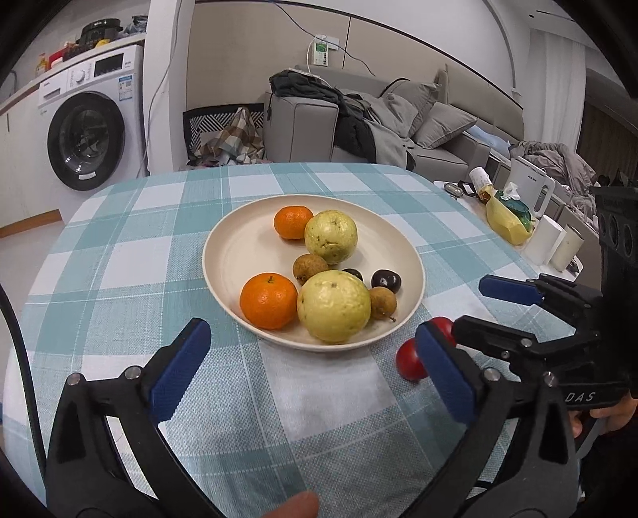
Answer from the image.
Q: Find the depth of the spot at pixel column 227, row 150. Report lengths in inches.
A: 51.4 inches
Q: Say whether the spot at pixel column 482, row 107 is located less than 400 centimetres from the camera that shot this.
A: yes
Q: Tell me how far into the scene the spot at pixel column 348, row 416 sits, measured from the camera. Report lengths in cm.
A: 12.7 centimetres
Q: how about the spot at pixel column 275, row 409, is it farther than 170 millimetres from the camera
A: no
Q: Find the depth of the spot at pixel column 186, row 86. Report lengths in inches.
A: 44.4 inches
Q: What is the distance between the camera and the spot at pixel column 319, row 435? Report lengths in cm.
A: 11.6 centimetres
